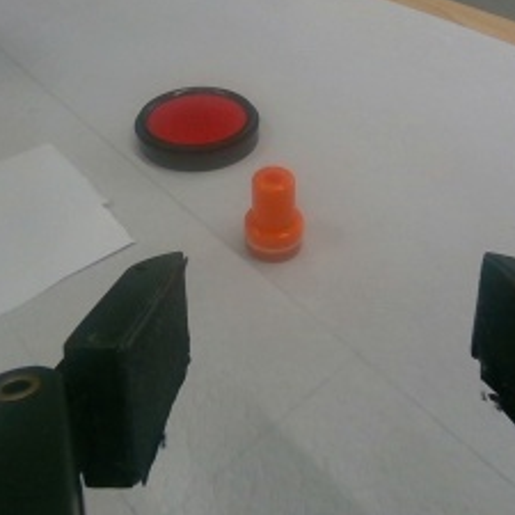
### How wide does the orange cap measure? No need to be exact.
I'd say 24mm.

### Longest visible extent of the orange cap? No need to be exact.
39mm.

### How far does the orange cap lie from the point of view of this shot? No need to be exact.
208mm, roughly.

